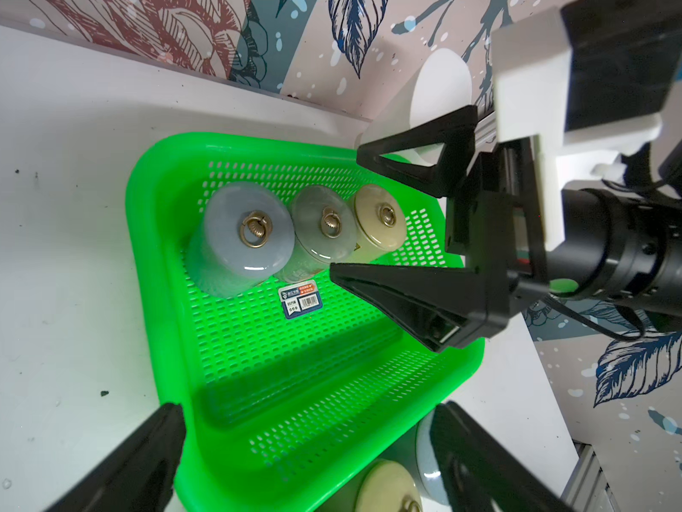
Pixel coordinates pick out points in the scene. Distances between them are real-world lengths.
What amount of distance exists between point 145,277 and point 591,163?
0.221 m

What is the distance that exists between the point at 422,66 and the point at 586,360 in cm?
70.5

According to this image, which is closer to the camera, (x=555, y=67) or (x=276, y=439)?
(x=555, y=67)

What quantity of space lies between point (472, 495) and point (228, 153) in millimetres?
242

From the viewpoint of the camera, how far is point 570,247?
149mm

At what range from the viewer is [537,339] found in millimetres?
770

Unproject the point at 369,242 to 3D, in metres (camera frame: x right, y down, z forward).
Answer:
(0.029, -0.014, 0.317)

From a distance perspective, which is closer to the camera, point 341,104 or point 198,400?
point 198,400

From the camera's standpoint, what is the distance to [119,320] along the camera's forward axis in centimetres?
22.4

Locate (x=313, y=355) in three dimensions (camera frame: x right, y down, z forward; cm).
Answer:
(-3.4, 10.6, 33.0)

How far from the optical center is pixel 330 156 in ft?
1.003

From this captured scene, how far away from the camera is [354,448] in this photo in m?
0.223

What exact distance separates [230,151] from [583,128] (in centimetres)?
21.9

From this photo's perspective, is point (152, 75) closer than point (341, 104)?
Yes

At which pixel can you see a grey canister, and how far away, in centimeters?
(247, 230), 21.7 centimeters

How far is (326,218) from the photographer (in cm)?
27.0

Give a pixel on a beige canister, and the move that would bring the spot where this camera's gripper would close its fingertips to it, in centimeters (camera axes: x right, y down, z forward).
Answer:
(380, 216), offset (5.1, -8.9, 22.7)

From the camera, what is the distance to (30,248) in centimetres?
20.0

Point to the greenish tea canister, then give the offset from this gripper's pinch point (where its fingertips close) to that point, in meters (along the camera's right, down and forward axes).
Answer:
(324,226), offset (-0.007, -0.074, 0.171)

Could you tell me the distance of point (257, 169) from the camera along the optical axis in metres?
0.260
